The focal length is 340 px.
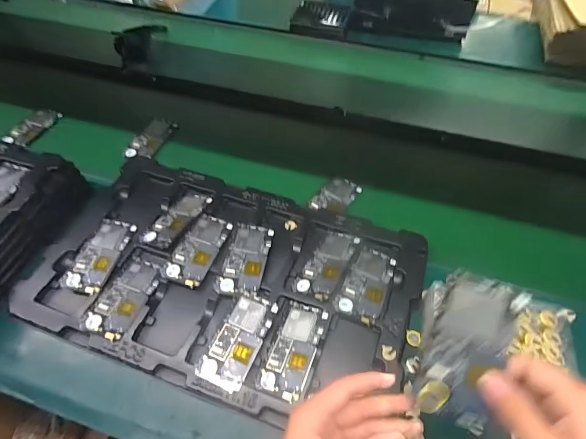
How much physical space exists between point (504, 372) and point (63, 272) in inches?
22.89

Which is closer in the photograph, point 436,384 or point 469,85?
point 436,384

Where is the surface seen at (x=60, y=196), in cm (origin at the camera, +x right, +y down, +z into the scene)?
(-38.4, -3.7, 58.7)

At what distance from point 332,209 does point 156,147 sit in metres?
0.391

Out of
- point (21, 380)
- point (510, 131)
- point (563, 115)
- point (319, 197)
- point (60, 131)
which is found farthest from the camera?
point (510, 131)

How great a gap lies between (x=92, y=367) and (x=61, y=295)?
0.120 meters

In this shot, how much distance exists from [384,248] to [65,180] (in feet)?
1.784

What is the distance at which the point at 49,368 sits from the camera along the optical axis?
0.468 meters

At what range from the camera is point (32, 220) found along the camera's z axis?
0.543 m

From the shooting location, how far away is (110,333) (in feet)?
1.541

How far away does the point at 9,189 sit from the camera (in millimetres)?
552

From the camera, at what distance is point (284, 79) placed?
1.115 m

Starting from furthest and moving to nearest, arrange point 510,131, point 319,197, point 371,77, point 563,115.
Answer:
point 371,77 > point 510,131 > point 563,115 > point 319,197

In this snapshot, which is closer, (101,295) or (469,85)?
(101,295)

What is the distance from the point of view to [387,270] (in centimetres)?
52.2

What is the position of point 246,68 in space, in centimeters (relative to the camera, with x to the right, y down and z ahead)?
(-14.0, -46.6, 108.5)

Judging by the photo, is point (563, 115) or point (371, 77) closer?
point (563, 115)

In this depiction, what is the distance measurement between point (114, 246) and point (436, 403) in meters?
0.497

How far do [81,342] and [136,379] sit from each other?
3.88 inches

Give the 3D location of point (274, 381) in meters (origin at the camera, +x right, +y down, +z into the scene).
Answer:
(-0.023, 0.209, 0.437)

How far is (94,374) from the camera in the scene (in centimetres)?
45.1

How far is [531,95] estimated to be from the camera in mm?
897

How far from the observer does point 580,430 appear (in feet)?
0.759
